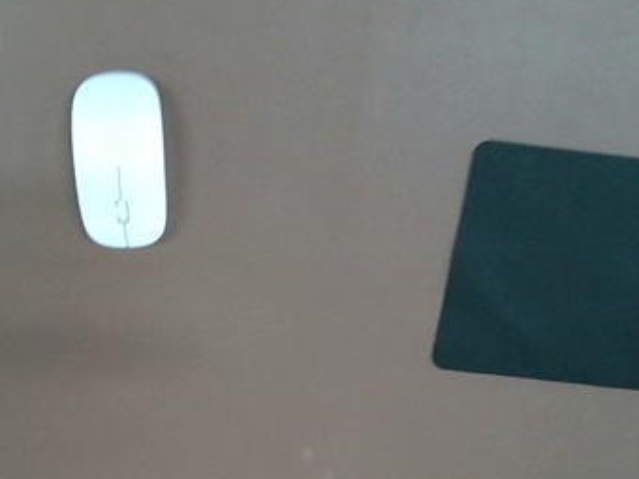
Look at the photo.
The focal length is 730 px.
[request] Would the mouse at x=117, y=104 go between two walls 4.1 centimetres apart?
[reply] No
